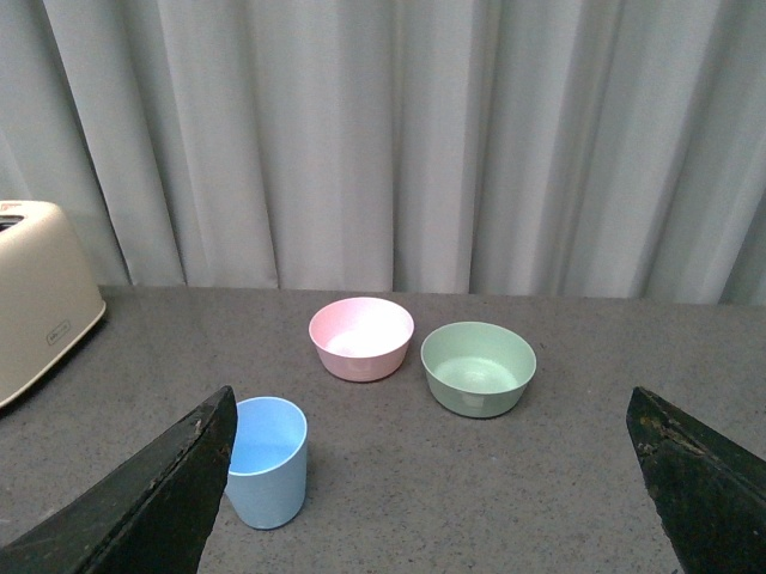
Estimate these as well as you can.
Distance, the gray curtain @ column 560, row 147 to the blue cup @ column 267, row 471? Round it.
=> 51 cm.
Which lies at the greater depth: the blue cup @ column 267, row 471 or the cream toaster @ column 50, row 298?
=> The cream toaster.
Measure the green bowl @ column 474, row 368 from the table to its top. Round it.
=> 4 cm.
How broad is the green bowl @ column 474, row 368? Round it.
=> 12 cm.
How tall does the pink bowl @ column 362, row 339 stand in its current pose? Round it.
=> 5 cm.
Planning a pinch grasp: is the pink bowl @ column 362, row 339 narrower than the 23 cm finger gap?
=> Yes.
